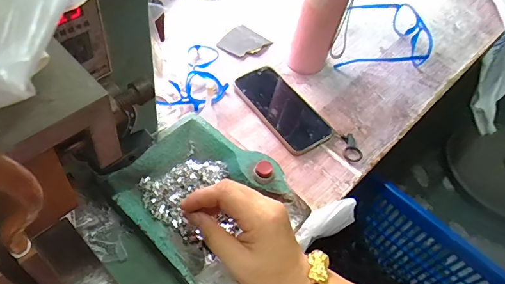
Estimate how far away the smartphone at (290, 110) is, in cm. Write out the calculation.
Edges: (248, 72), (316, 147)
Real size across the view: about 15.1 cm
Size in pixels = sqrt((316 - 248)^2 + (147 - 72)^2) = 101 px
Focal length: about 370 px
Depth = focal length * real size / size in pixels = 370 * 15.1 / 101 = 55.3 cm
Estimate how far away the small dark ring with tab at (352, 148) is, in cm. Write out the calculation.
Edges: (343, 135), (357, 162)
Real size across the view: about 4.4 cm
Size in pixels = sqrt((357 - 343)^2 + (162 - 135)^2) = 30 px
Depth = focal length * real size / size in pixels = 370 * 4.4 / 30 = 54.3 cm
